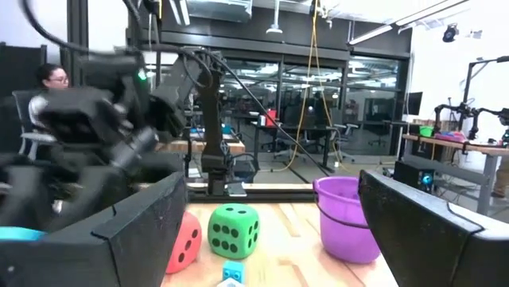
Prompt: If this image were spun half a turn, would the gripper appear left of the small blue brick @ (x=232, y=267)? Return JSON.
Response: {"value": "yes"}

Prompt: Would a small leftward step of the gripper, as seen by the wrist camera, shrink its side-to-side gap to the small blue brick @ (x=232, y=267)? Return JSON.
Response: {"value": "yes"}

